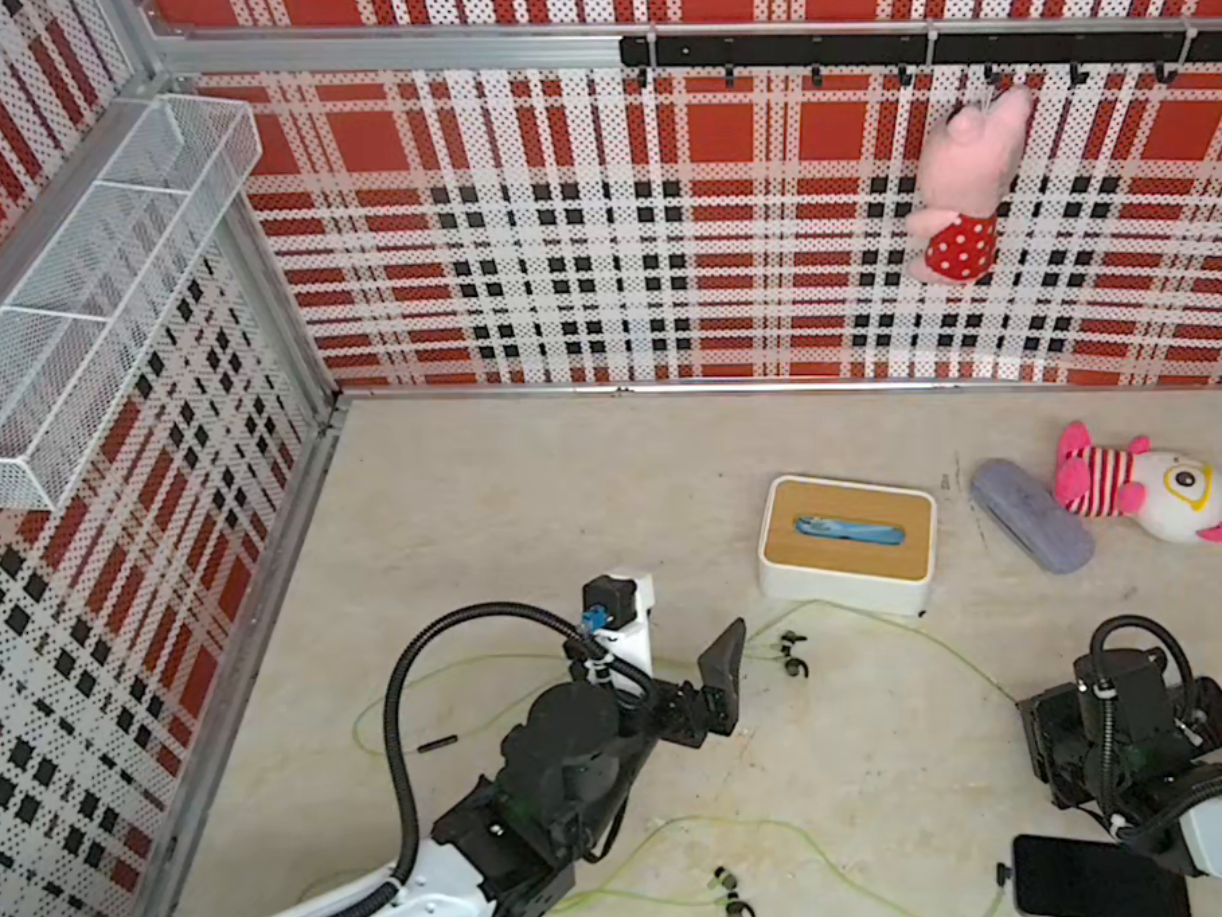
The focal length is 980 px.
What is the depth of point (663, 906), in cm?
84.8
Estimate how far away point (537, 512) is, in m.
1.126
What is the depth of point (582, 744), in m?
0.601
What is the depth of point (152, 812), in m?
0.932
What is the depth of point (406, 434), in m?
1.212
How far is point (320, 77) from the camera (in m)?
0.949
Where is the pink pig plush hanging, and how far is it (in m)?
(965, 162), 0.933 m
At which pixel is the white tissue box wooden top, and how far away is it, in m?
(823, 541), 1.063 m
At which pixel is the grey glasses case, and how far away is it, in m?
(1018, 500), 1.086 m
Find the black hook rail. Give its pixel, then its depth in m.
(1163, 47), 0.895 m
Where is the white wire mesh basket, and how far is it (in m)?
(3, 426), 0.694 m
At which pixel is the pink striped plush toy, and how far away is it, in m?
(1178, 498), 1.025 m
